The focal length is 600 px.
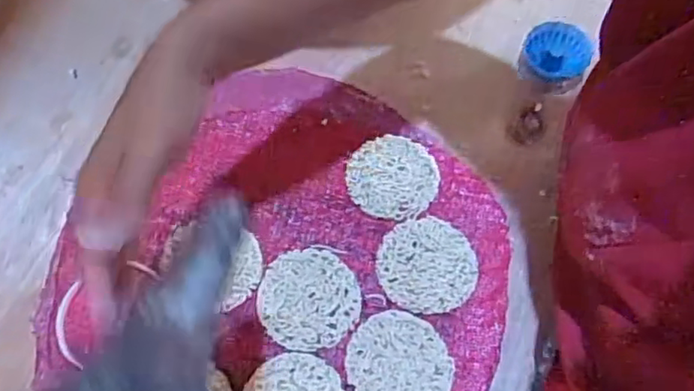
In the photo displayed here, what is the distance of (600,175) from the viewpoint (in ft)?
1.560

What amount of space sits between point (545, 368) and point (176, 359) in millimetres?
333

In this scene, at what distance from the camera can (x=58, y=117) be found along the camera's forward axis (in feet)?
1.823

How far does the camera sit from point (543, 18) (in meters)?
0.598

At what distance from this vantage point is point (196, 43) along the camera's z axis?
0.316 meters

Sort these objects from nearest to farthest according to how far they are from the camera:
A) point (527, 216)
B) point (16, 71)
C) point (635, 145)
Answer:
point (635, 145)
point (527, 216)
point (16, 71)

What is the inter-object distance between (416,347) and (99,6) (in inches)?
18.82

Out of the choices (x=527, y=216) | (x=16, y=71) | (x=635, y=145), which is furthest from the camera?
(x=16, y=71)

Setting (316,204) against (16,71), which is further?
(16,71)

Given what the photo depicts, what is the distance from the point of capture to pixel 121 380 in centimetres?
20.6

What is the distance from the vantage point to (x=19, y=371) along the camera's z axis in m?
0.461

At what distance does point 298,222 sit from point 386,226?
0.074 meters

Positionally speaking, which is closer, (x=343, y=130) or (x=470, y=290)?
(x=470, y=290)

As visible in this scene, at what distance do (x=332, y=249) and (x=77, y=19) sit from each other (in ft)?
1.233

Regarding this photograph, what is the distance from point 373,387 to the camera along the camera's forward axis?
447 mm

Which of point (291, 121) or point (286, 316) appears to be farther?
point (291, 121)

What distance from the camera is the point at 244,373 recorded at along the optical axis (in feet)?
1.488

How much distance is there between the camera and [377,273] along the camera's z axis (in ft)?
1.603

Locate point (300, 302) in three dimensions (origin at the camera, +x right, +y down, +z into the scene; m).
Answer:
(-0.037, 0.085, 0.471)

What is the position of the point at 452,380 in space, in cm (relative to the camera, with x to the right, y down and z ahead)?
(7.9, 13.9, 45.0)

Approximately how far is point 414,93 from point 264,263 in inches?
8.46

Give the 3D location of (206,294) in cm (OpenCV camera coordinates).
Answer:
(-6.0, 4.2, 25.4)

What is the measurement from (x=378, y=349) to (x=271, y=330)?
84 millimetres
